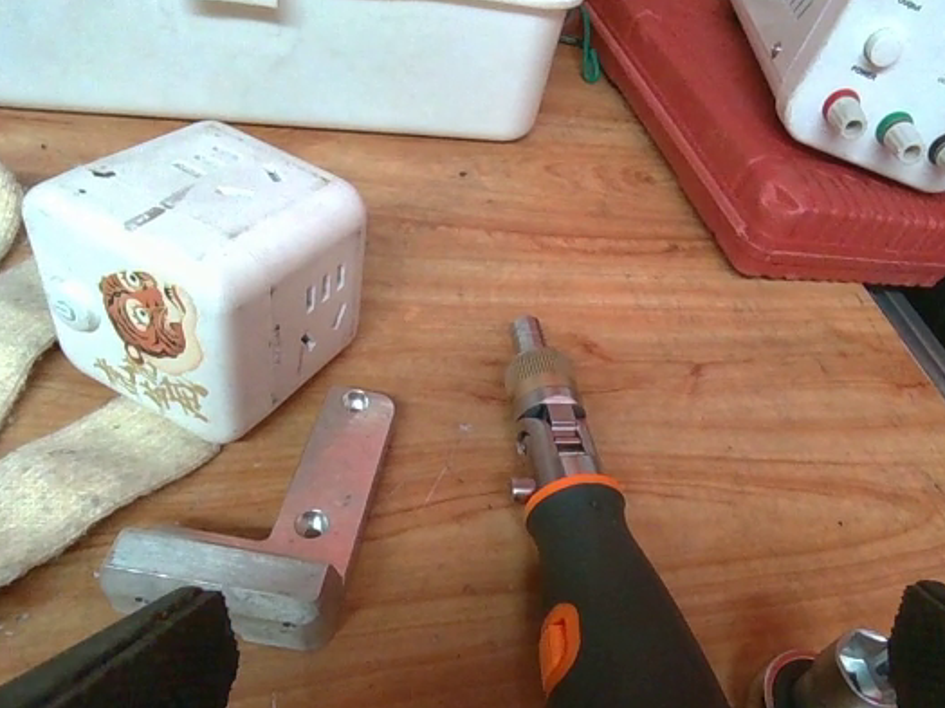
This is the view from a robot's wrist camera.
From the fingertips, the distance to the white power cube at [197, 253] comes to 11 cm.
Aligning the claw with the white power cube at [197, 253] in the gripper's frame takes 8 cm left and 3 cm up.
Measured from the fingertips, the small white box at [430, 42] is 25 cm away.
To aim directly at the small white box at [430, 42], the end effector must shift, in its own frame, up.
